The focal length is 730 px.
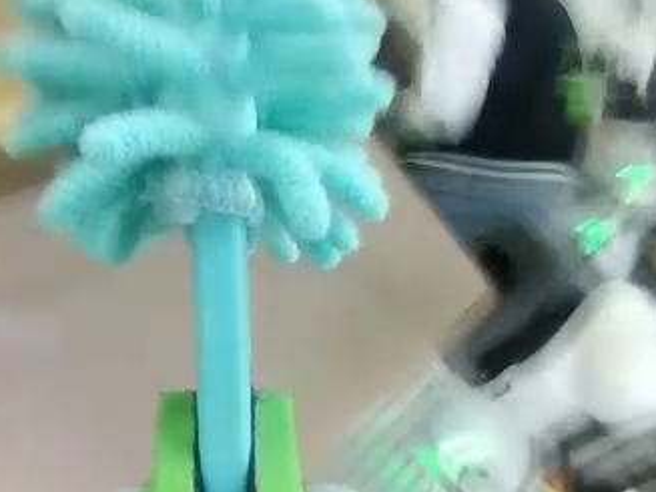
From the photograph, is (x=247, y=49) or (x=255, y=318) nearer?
(x=247, y=49)

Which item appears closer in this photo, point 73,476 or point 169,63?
point 169,63

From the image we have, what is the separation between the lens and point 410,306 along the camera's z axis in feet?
3.664

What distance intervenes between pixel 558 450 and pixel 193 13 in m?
1.240

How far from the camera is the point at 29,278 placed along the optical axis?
0.716 m

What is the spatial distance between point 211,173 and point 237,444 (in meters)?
0.047

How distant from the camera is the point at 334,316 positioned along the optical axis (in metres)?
0.991

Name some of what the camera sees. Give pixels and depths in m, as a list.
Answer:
- teal duster (177, 19): 0.117 m

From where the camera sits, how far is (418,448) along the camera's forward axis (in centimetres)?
114.7

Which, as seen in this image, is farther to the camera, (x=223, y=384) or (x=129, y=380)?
(x=129, y=380)

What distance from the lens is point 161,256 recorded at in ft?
2.794

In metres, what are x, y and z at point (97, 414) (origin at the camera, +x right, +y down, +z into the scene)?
(-0.226, 0.168, 0.683)

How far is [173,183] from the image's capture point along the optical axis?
117 millimetres

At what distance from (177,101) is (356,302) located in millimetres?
930

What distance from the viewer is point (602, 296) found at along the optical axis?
1.080 metres

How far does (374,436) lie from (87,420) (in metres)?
0.544

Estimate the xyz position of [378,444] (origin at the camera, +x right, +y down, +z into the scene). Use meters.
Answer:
(0.082, 0.304, 1.097)

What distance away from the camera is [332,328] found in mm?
976
